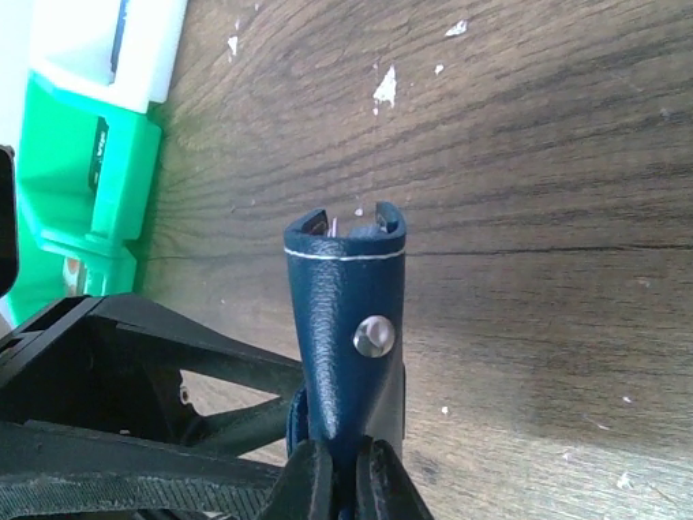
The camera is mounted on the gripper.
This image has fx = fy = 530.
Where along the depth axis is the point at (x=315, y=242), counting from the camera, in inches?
3.2 inches
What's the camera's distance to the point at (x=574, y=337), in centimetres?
17.8 centimetres
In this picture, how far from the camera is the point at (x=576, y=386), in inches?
6.9 inches
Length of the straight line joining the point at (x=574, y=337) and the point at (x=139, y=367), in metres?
0.143 metres
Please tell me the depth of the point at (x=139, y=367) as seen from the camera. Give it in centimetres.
16.8 centimetres
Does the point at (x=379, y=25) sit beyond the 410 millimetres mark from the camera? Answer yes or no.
no
